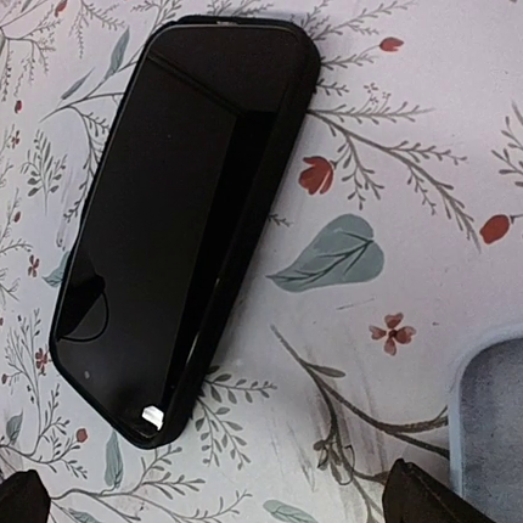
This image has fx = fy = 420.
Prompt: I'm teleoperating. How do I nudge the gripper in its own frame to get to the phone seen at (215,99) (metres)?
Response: It's 0.001m to the right, 0.088m up and 0.074m forward.

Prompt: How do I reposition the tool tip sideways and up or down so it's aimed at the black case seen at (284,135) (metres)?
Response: Shift it 0.020m to the right and 0.078m up.

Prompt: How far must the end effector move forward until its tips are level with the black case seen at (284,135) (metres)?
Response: That'd be 0.058m.

